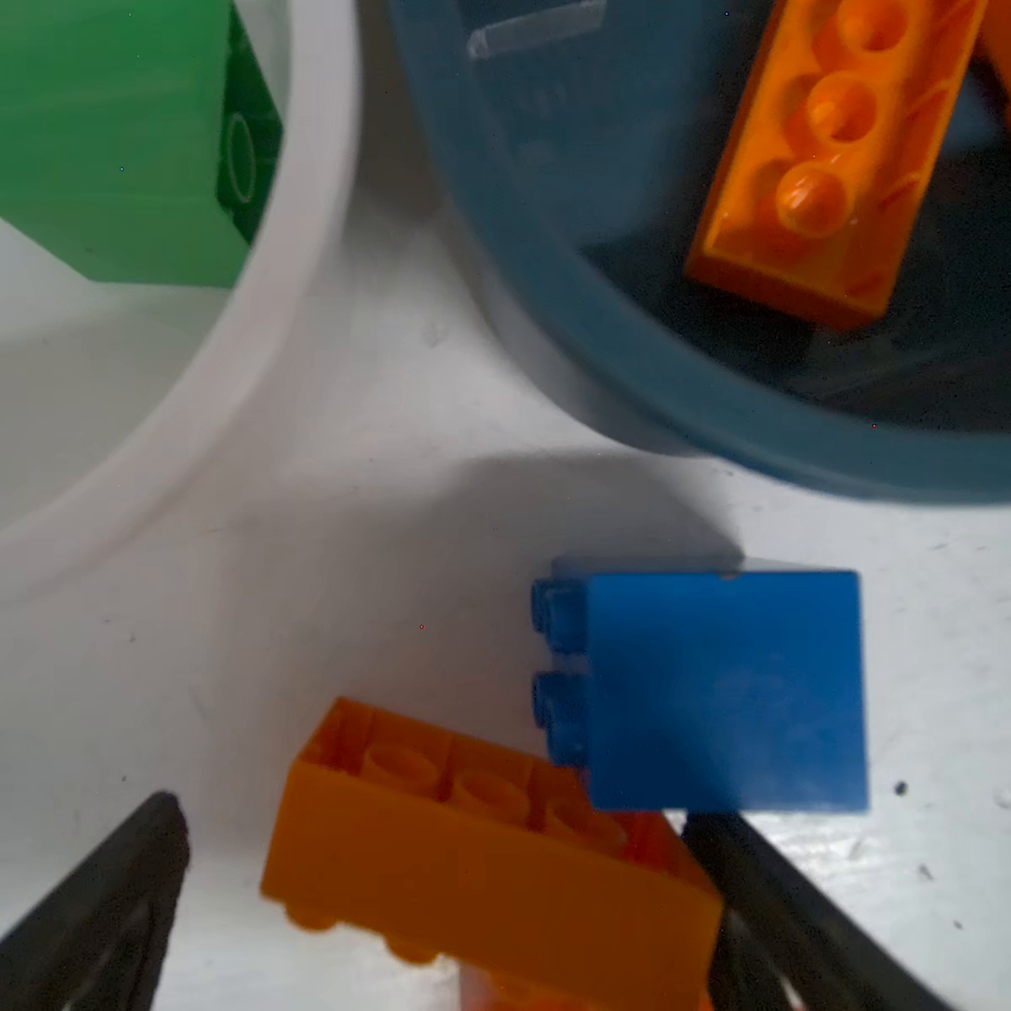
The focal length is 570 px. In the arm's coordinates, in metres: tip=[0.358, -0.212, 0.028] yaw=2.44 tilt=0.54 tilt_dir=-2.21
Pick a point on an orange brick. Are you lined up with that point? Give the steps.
Orange brick: pixel (445, 844)
Spot straight below the gripper: (424, 821)
Gap right in the image ≈ 0.003 m
Gap up in the image ≈ 0.003 m
Image right, in the arm's axes = (cos(yaw), sin(yaw)) = (cos(2.44), sin(2.44)) = (-0.764, 0.645)
Image up, in the arm's axes = (-sin(yaw), cos(yaw)) = (-0.645, -0.764)
Move = gap right · image right + gap up · image up = 0.003 · (-0.764, 0.645) + 0.003 · (-0.645, -0.764) = (-0.004, 0.000) m
Target = tip + move = (0.358, -0.212) + (-0.004, 0.000) = (0.354, -0.212) m
Length of the move = √((-0.004)² + 0.000²) = 0.004 m
Lined up (within 0.02 m)? 0.004 < 0.02, so yes
